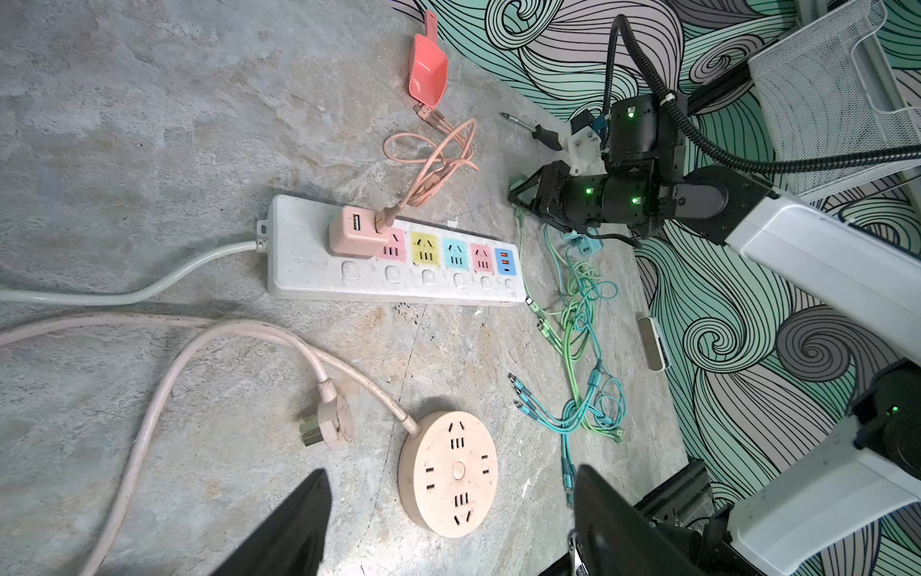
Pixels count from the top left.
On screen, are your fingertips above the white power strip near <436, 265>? no
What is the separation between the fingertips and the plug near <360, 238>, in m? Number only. 0.200
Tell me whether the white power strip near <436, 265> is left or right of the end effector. left
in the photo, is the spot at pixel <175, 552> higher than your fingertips no
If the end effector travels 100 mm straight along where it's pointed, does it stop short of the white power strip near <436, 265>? yes
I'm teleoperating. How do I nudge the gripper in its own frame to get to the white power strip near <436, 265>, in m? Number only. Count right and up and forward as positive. (-0.014, -0.041, 0.267)
